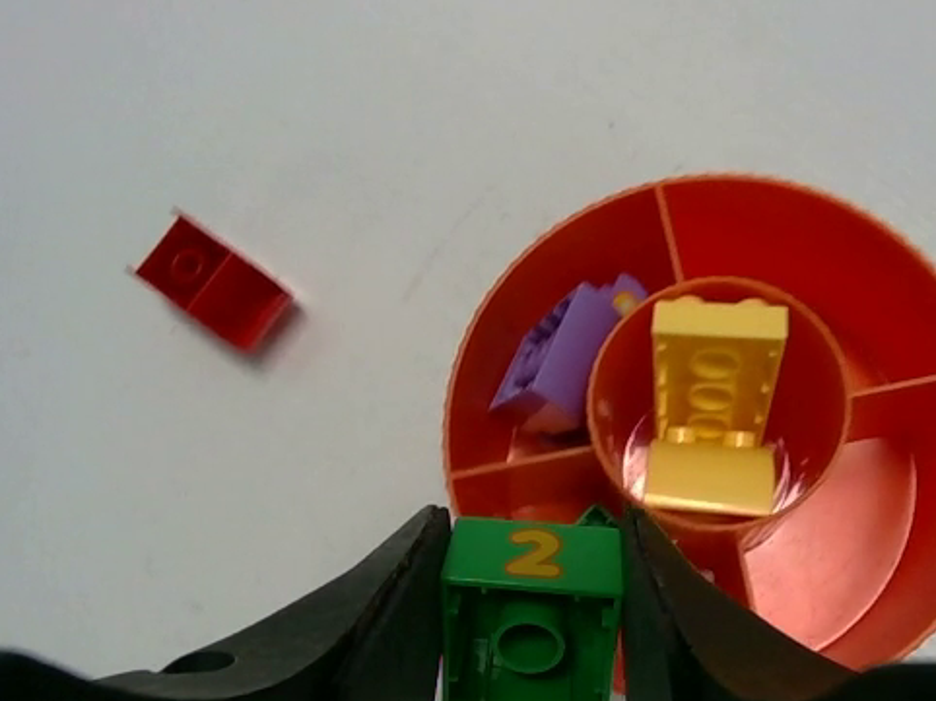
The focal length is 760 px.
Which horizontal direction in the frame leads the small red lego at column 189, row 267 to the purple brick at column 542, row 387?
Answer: Right.
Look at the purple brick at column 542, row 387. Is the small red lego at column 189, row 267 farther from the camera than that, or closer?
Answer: Farther.
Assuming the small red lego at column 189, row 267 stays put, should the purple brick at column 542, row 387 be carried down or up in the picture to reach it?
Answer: Up.
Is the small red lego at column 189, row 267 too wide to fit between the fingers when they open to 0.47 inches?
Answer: Yes.
